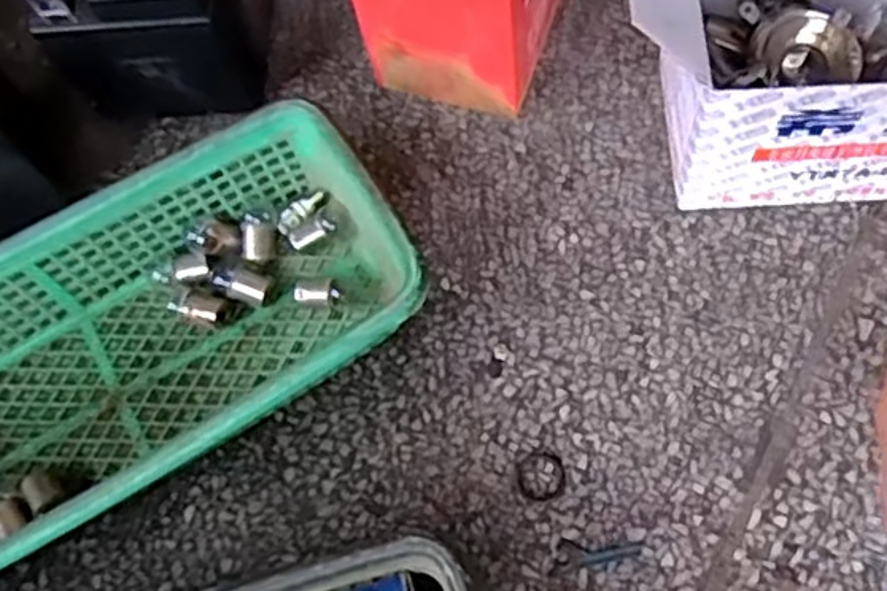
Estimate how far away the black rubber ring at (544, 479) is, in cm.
39.5
